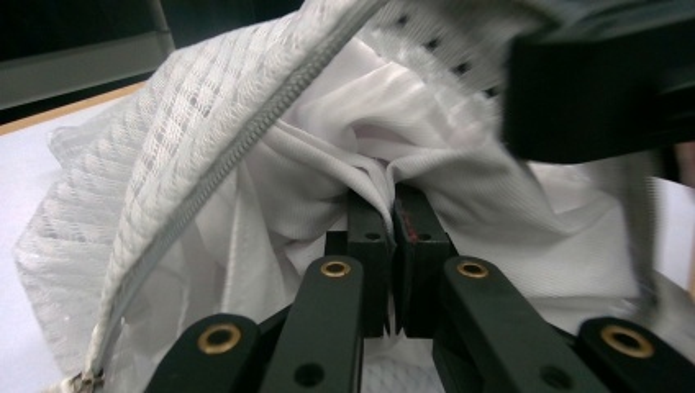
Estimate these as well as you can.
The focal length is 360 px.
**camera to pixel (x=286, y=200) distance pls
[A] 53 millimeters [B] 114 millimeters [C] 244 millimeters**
B

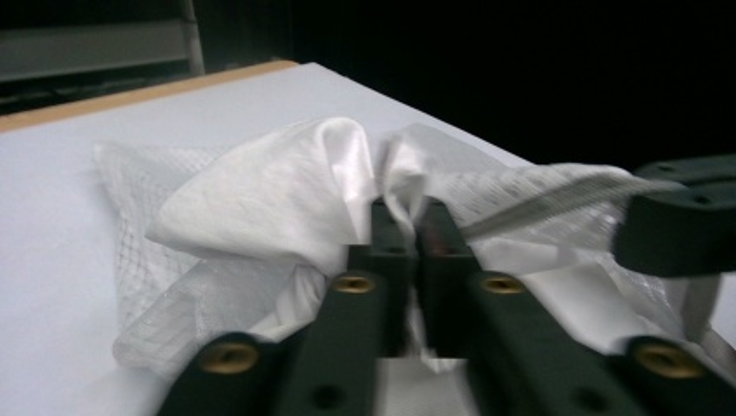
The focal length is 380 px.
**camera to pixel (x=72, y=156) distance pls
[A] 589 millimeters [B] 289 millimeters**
B

